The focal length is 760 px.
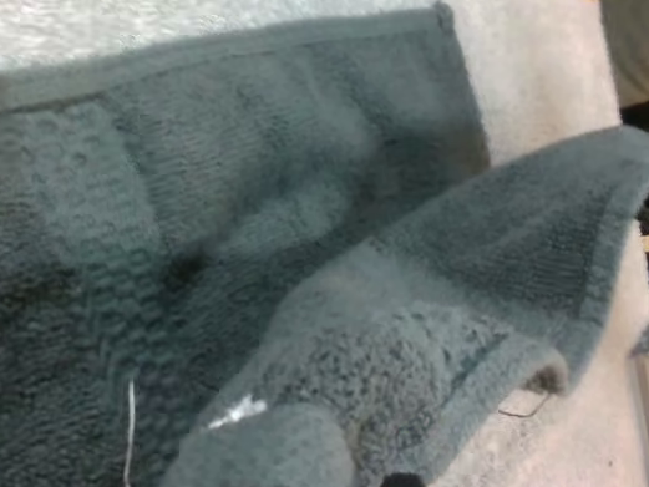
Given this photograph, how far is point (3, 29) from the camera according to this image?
0.156 meters

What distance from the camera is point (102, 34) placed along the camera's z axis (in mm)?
176

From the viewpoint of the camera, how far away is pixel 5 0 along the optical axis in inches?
6.20

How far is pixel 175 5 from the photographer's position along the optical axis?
0.643ft

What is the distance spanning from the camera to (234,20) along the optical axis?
214 mm
